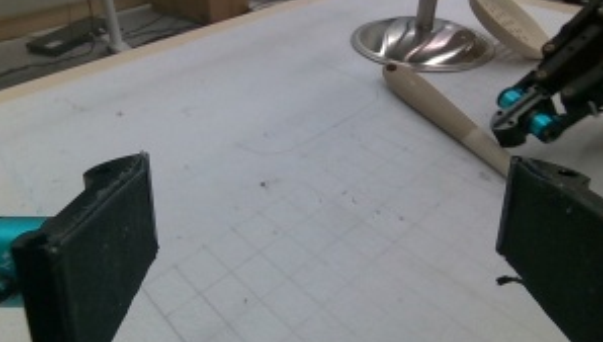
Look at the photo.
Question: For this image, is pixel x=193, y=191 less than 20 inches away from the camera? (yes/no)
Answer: yes

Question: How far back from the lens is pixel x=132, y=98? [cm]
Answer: about 37.9 centimeters

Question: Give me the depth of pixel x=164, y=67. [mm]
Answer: about 429 millimeters

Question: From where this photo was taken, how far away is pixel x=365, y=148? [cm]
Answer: about 31.9 centimeters

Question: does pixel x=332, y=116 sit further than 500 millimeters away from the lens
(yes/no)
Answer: no

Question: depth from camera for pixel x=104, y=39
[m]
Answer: about 2.070 meters

